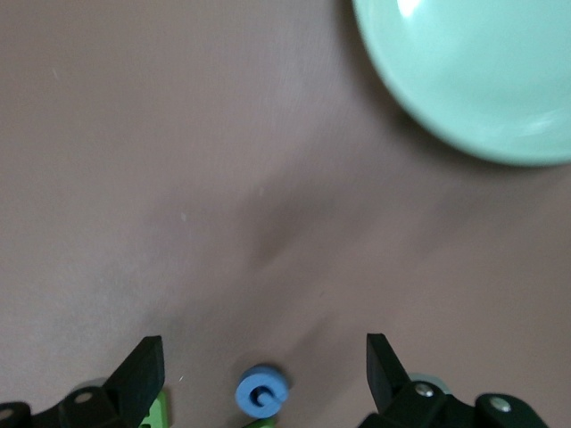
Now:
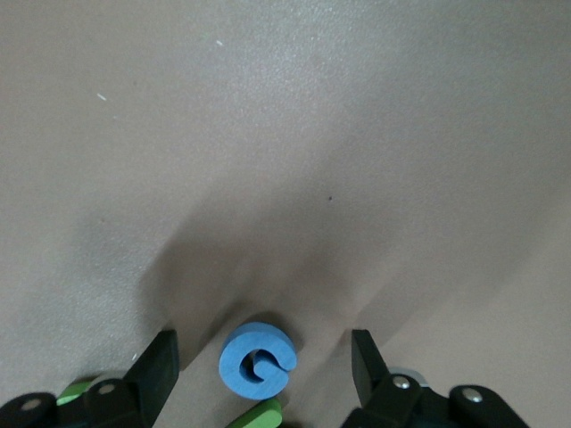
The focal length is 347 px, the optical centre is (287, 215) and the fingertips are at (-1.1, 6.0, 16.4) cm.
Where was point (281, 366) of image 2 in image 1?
[276, 398]
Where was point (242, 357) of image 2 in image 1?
[251, 389]
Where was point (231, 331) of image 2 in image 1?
[246, 370]
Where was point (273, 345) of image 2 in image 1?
[273, 384]
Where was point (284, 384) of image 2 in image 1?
[276, 410]
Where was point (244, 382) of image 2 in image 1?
[251, 406]
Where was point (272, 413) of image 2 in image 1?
[266, 427]
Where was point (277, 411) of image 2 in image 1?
[270, 426]
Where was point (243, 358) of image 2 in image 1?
[252, 390]
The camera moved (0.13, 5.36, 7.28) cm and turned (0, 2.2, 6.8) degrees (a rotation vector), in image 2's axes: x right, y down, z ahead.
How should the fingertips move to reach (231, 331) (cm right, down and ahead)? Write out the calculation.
Match in image 1: (246, 370)
Lens distortion: small
With the camera's turn undone = (246, 370) rotated by (0, -2.2, -6.8) degrees = (251, 375)
Shift in y = 375 - 331 = 44 px
Pixels from centre = 375 - 215 = 160 px
Depth = (focal length * move down - pixels from centre * move ahead) / shift = (347 * 5.36 - 160 * 7.28) / 44 = (1859.92 - 1164.8) / 44 = 695.12 / 44 = 15.8 cm
Right of the camera = (x - centre x) * depth / focal length = (231 - 287) * 15.8 / 347 = -2.5 cm
Down from the camera = (y - centre y) * depth / focal length = (331 - 215) * 15.8 / 347 = 5.3 cm
From the fingertips = (right, down, depth) - fingertips = (-2.5, 5.3, 15.8) - (-1.1, 6.0, 16.4) = (-1.4, -0.7, -0.6) cm
Would closing now pinch that exact spot? yes
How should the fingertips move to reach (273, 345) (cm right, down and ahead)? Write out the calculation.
Match in image 1: (273, 384)
Lens distortion: small
With the camera's turn undone = (273, 384) rotated by (0, -2.2, -6.8) degrees = (280, 385)
Shift in y = 385 - 345 = 40 px
Pixels from centre = 385 - 215 = 170 px
Depth = (focal length * move down - pixels from centre * move ahead) / shift = (347 * 5.36 - 170 * 7.28) / 40 = (1859.92 - 1237.6) / 40 = 622.32 / 40 = 15.6 cm
Right of the camera = (x - centre x) * depth / focal length = (273 - 287) * 15.6 / 347 = -0.6 cm
Down from the camera = (y - centre y) * depth / focal length = (345 - 215) * 15.6 / 347 = 5.8 cm
From the fingertips = (right, down, depth) - fingertips = (-0.6, 5.8, 15.6) - (-1.1, 6.0, 16.4) = (0.5, -0.2, -0.8) cm
Would closing now pinch that exact spot? yes
